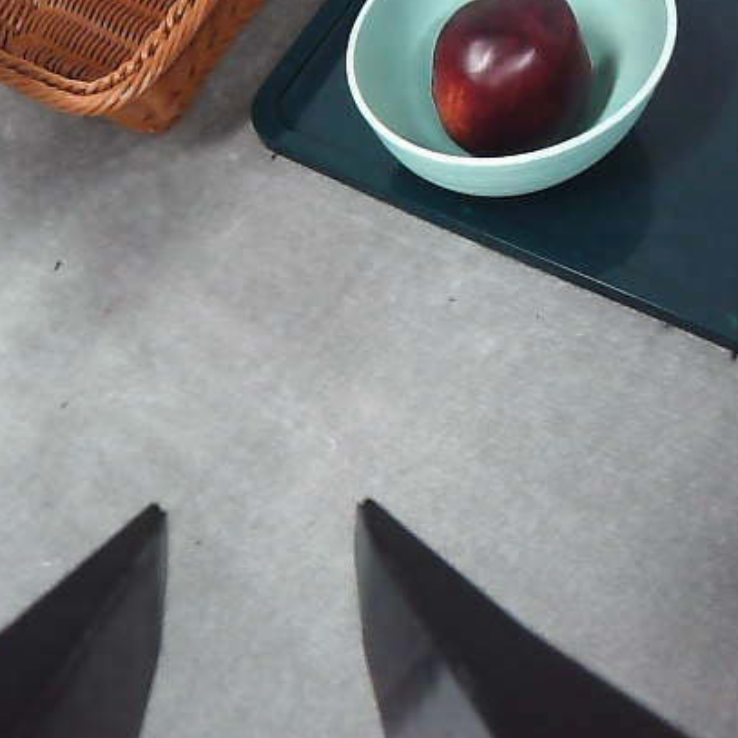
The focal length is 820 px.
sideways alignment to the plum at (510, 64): right by 95 millimetres
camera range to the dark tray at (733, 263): 305 millimetres
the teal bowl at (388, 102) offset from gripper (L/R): right by 55 millimetres
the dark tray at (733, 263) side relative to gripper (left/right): right
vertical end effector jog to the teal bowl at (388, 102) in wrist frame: up by 38 millimetres
